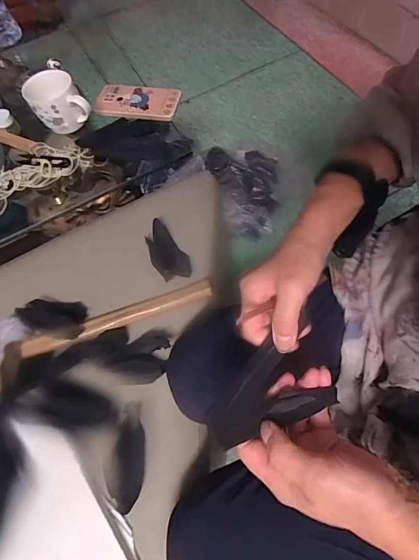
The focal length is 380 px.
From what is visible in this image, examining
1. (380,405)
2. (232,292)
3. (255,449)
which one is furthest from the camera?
(232,292)

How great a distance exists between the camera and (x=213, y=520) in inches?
16.28

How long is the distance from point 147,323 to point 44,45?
1568mm

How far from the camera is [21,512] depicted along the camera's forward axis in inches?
19.36

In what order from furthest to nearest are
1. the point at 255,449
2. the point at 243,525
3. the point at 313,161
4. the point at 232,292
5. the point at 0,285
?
the point at 313,161 → the point at 232,292 → the point at 0,285 → the point at 243,525 → the point at 255,449

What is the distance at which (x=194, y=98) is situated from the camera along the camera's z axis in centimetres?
129.9

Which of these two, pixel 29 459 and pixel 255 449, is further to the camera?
pixel 29 459

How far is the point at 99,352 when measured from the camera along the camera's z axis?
54.2cm

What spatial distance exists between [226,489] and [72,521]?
7.43 inches

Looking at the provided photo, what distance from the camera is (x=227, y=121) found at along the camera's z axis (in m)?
1.24

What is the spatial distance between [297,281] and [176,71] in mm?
1377

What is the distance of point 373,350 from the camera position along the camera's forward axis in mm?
440

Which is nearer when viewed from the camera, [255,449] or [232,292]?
[255,449]

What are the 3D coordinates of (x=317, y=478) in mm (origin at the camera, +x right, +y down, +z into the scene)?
(75, 132, 268)

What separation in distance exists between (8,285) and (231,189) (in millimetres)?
564

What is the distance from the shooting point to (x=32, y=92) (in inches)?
24.42

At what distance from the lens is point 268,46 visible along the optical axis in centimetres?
139.1

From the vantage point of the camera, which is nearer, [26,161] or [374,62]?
[26,161]

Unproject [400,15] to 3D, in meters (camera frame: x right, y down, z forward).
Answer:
(0.681, -0.941, 1.187)

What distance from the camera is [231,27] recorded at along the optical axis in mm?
1500

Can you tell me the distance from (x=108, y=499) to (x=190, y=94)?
4.089 feet

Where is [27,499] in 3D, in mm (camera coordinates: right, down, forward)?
(-209, 251, 495)

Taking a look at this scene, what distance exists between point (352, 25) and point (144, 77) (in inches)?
33.32
